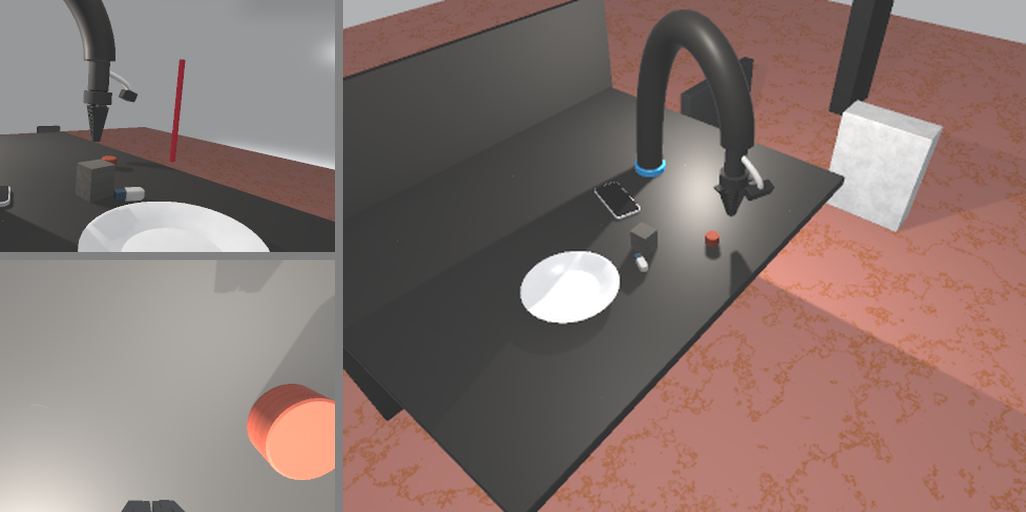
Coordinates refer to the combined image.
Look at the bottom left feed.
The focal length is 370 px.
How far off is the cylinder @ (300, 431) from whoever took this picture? 15.0 cm
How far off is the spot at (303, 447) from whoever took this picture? 15.2 cm
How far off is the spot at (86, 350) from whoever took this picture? 15.6 cm
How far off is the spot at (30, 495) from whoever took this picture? 16.8 cm
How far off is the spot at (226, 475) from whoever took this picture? 17.9 cm
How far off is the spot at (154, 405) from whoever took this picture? 16.5 cm
